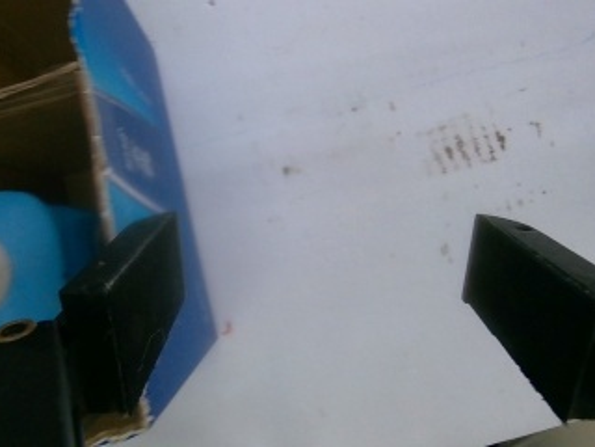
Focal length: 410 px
How far away does the blue bottle seen at column 30, row 243 sit from the point where this was shot? (in m)
Answer: 0.155
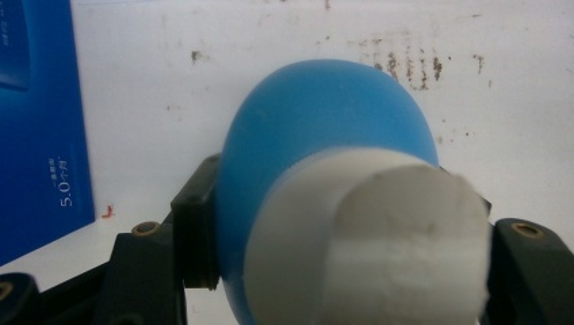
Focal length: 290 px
How far away does the surface at column 237, row 34 sit from the point where this was shot? (in m)
Answer: 0.213
